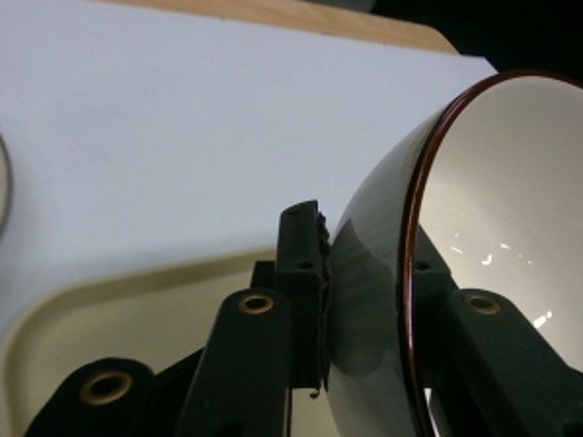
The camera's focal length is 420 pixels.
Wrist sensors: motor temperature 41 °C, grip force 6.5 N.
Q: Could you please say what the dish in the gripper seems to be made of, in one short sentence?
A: It seems to be made of glazed ceramic.
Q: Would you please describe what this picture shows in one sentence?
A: A dark robotic gripper holds the side of a round dish with a brown rim, above a cream tray with rounded corners and a pale surface.
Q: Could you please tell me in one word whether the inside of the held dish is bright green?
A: White
Q: What is the depth value of pixel (470, 205) (cm)? Just the number.
A: 16.8
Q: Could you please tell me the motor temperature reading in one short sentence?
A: The motor temperature is 41 °C.
Q: how far pixel (377, 356) from the bowl at pixel (556, 254)
(in cm) Just the number.
A: 13.2
Q: Tell me the distance from the viewpoint to the bowl at pixel (556, 254). (in cm) Just the number.
A: 16.8
